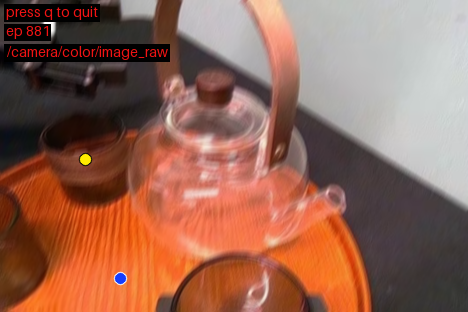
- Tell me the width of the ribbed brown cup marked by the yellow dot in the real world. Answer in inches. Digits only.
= 3
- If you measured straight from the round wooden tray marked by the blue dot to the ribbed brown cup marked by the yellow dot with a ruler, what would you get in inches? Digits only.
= 4
